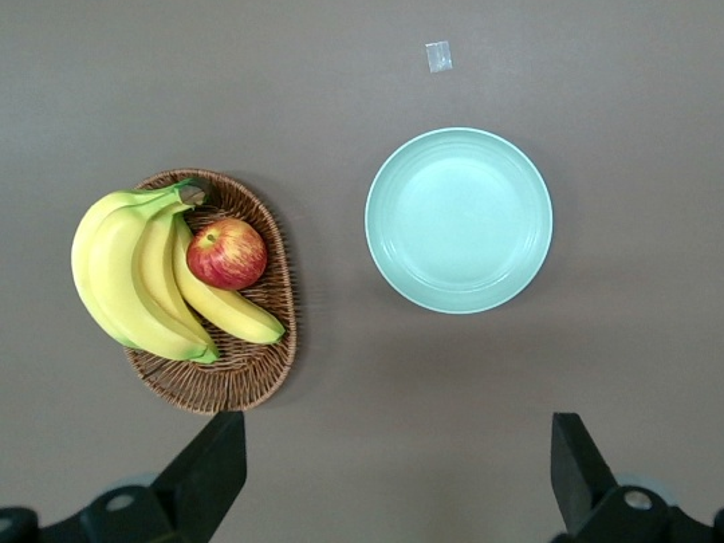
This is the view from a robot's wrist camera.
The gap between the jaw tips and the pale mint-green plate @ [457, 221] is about 16.1 inches.
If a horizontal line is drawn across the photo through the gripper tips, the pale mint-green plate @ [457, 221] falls above it.
